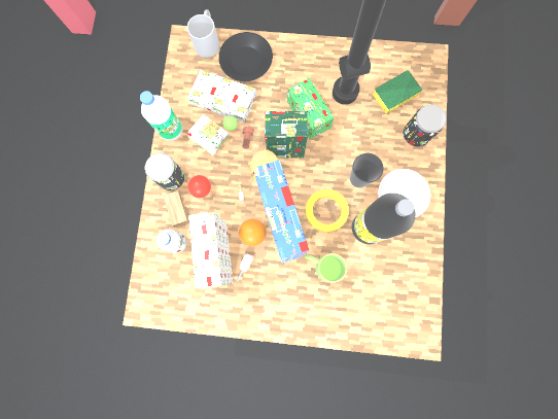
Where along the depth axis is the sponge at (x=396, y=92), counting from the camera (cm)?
103.8
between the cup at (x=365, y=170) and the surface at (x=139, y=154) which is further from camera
surface at (x=139, y=154)
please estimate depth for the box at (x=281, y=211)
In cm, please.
73.8
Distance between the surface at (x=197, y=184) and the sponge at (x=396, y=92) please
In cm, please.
59.5
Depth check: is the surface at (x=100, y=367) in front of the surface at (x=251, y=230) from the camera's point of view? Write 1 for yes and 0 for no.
0
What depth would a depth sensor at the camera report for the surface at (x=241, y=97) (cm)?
103.7
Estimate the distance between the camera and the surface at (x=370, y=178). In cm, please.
101.4
